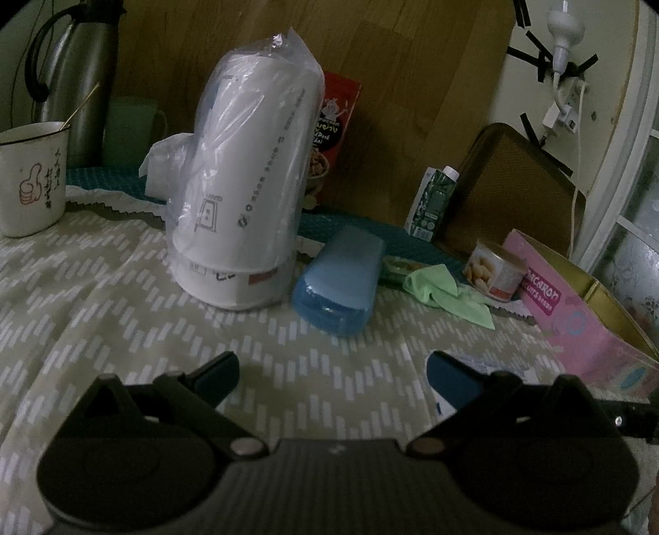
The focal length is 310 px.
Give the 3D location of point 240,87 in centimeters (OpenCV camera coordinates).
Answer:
(-5.0, -10.1, 12.9)

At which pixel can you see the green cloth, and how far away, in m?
(446, 292), 0.290 m

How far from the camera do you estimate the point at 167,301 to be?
169 mm

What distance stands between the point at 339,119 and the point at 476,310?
0.274 metres

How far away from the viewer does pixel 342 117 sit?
0.340 m

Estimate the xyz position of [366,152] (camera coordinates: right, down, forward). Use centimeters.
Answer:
(4.7, -21.0, 46.6)

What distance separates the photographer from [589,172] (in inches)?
20.77

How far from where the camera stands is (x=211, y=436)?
63 mm

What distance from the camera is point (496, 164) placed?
48.2 centimetres

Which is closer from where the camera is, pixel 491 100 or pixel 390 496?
pixel 390 496

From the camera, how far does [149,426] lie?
5.9 centimetres

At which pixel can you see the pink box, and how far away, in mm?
(577, 316), 272 mm

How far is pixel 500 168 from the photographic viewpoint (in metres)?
0.485

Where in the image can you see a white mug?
(31, 180)

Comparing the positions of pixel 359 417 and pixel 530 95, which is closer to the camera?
pixel 359 417

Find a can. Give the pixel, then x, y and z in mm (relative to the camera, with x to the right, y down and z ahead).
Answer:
(494, 274), at (196, -10, 348)

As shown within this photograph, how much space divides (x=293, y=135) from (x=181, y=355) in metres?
0.132

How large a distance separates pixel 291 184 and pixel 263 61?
7.4cm

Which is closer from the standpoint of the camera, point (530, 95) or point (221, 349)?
point (221, 349)

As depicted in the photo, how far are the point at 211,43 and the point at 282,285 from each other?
416 mm

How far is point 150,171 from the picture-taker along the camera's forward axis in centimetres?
26.3
